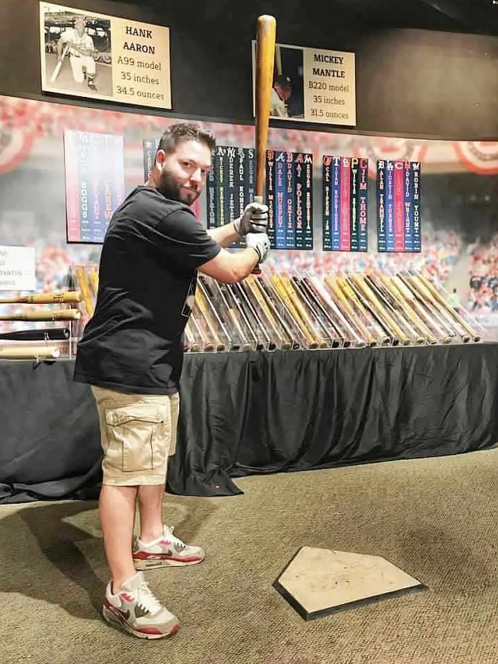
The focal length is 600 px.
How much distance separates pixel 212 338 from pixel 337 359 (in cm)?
71

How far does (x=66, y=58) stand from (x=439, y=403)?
2.90 metres

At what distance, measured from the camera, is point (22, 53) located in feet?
10.7

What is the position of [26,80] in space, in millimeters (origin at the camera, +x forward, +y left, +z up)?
(3272, 1207, 1368)

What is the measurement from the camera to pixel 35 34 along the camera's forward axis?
3292mm

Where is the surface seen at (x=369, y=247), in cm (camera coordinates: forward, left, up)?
(401, -80, 56)

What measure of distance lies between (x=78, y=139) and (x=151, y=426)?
7.09 feet

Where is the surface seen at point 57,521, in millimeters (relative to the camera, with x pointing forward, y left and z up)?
(2620, 832, -824)

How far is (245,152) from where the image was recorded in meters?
3.71

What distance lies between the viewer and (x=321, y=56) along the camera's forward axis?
12.7 feet

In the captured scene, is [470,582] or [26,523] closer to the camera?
[470,582]

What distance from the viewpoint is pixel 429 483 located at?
3.06 m

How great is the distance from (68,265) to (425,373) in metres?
2.14

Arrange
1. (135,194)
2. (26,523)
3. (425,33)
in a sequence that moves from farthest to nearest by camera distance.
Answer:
1. (425,33)
2. (26,523)
3. (135,194)

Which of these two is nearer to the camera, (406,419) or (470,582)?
(470,582)

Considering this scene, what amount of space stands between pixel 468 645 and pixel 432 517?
964 mm

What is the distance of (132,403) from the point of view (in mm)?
1831

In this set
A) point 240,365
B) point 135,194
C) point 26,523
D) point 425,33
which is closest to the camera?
point 135,194

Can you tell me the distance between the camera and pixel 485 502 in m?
2.80

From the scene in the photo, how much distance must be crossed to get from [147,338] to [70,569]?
939mm

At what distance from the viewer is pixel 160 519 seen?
227cm

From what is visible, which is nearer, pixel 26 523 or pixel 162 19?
pixel 26 523

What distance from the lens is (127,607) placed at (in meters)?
1.72
